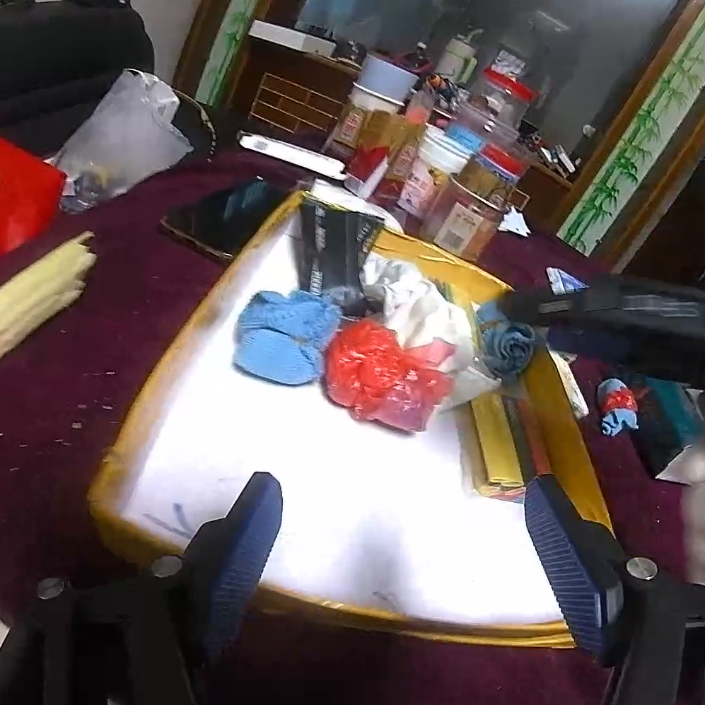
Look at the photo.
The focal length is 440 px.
(1) camera-relative depth of the phone versus the blue cloth @ [282, 334]: closer or farther? Return JSON.
Solution: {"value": "farther"}
(2) In the wrist camera image, does the red plastic bag @ [392, 385] need to be moved right or left to be at the blue cloth @ [282, 334]? Return JSON.
Solution: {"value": "left"}
(3) For the phone to end up horizontally centred in the image, which way sideways does it need to move? Return JSON.
Solution: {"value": "right"}
(4) In this gripper camera view, is the blue cloth @ [282, 334] narrow enough to fit between fingers that open to 20 mm? Return JSON.
Solution: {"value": false}
(5) On the screen, which way vertically is the red plastic bag @ [392, 385] from the phone? Up or down? Return JSON.
Solution: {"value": "down"}
(6) To place the phone at the blue cloth @ [282, 334], would a person move it down or up in the picture? Return JSON.
Solution: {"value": "down"}
